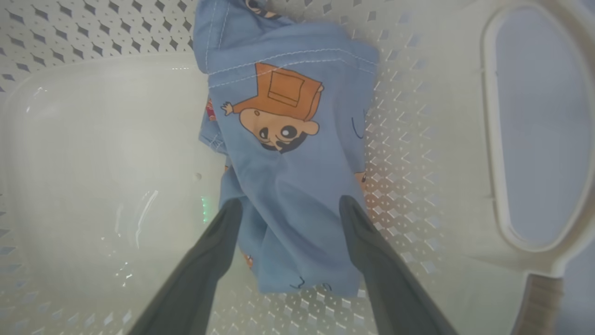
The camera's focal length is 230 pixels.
[request] I want to know how far the spot at x=264, y=225 is from the camera.
[reply] Its depth is about 12.4 cm.
[request] 10 cm: is the spot at x=58, y=38 farther than that from the camera? Yes or no?
[reply] yes
[request] Looking at this photo, what's the depth of the spot at x=334, y=168?
[reply] Its depth is about 12.1 cm.
